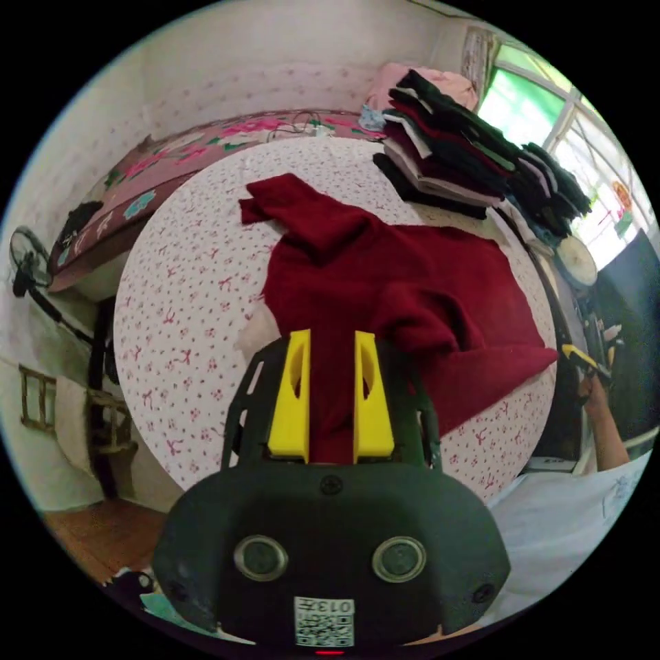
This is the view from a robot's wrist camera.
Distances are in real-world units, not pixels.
Any idea how far the point at (321, 412) is from the point at (355, 254)? 28.0 cm
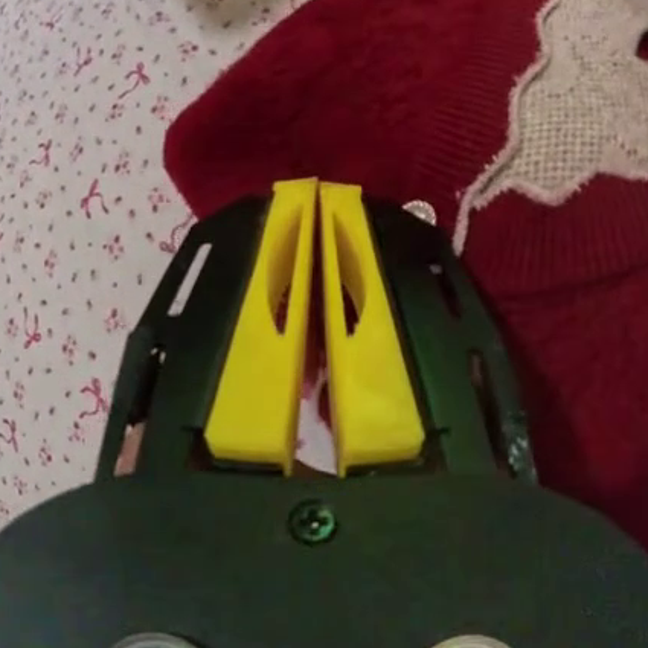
Any idea how far the point at (5, 276) is from the point at (151, 180)? 18.4 cm
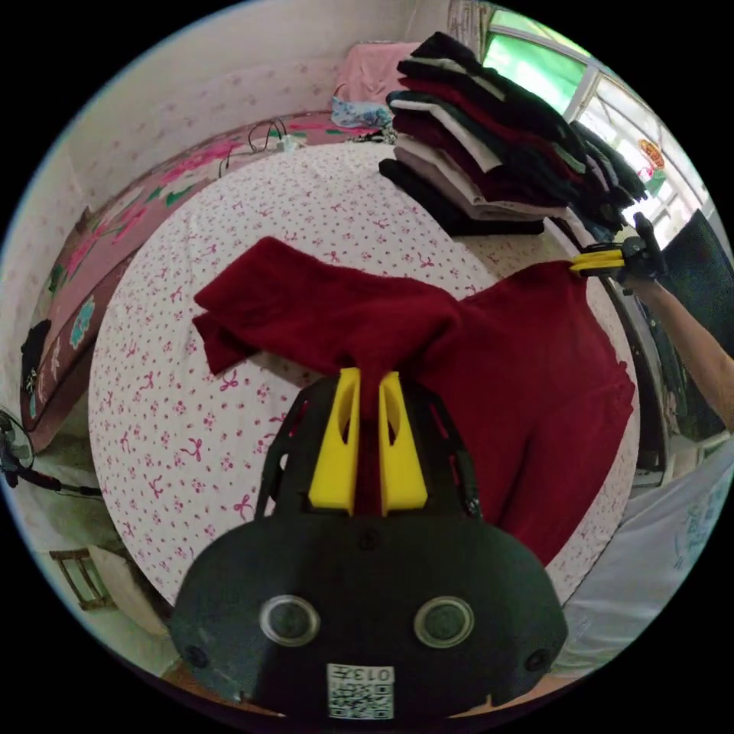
Any idea how far the point at (282, 201) is from the point at (189, 476)? 49.7 cm
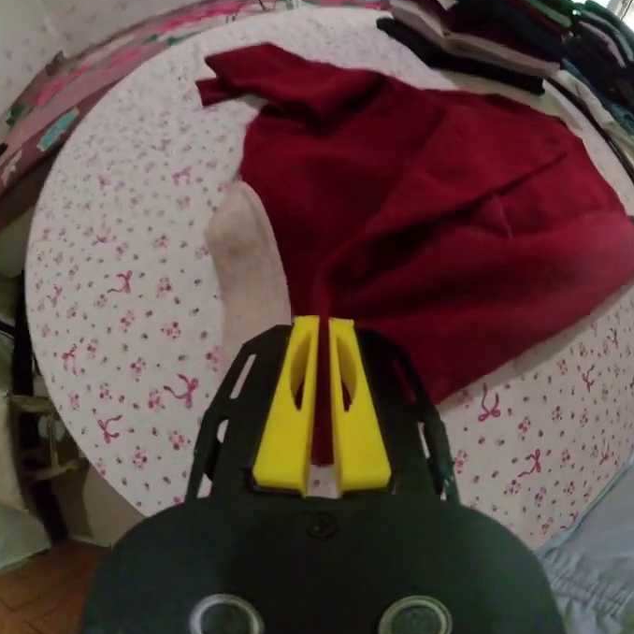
Any idea how far the point at (493, 399) is from the point at (352, 177)? 25.4 cm
